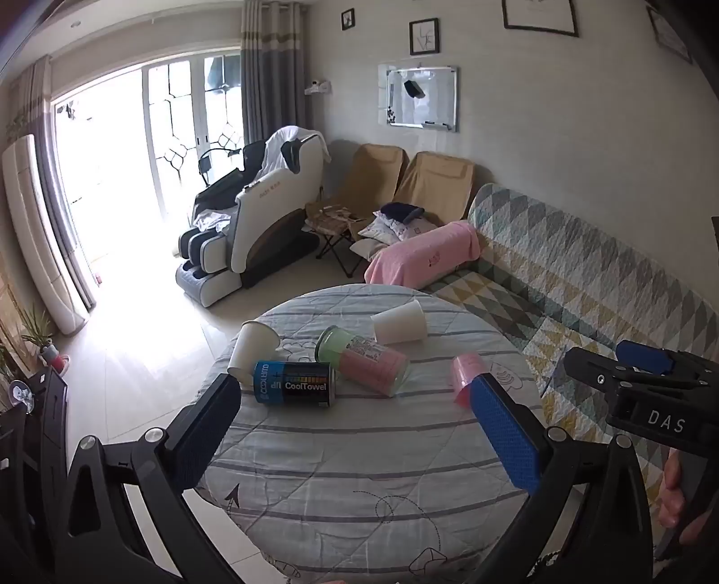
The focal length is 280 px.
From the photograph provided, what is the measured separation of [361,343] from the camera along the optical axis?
0.409m

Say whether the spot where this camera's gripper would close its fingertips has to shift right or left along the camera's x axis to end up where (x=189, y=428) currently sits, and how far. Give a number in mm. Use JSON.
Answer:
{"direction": "left", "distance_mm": 53}

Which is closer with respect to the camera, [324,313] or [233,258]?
[324,313]

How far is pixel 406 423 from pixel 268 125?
107.98 inches

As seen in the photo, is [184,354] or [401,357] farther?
[184,354]

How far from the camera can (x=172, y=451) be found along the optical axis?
6.0cm

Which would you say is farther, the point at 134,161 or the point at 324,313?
the point at 134,161

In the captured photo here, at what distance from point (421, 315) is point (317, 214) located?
171.9 centimetres

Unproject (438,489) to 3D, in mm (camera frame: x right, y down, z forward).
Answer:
(108, 244, 274)

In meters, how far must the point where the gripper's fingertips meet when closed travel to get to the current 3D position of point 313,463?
0.263

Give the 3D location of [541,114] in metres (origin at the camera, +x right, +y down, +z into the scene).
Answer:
(0.957, -0.918, 0.931)

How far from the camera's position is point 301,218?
2.077m

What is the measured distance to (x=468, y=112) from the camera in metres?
1.258

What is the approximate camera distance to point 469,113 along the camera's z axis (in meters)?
1.253

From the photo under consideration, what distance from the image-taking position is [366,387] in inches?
16.21

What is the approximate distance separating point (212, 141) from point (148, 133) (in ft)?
2.291

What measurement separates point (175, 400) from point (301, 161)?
175.3cm

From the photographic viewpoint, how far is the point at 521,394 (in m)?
0.379

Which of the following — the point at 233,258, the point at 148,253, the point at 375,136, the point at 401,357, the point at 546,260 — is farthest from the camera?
the point at 148,253

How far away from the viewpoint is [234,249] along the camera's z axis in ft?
5.379

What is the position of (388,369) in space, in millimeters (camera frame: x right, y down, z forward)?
(49, 104, 375)

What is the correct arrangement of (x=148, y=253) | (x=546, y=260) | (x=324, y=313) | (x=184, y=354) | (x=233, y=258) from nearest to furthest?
(x=324, y=313) < (x=546, y=260) < (x=184, y=354) < (x=233, y=258) < (x=148, y=253)

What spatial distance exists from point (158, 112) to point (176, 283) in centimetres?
165.0

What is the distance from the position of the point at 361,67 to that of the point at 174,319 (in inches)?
94.39

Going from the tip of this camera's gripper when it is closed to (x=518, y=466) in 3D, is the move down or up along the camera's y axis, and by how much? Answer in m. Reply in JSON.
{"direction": "down", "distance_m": 0.020}

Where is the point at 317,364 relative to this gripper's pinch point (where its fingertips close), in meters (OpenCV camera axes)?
(-0.050, 0.062, 0.249)

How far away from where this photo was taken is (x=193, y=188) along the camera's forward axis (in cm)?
227.8
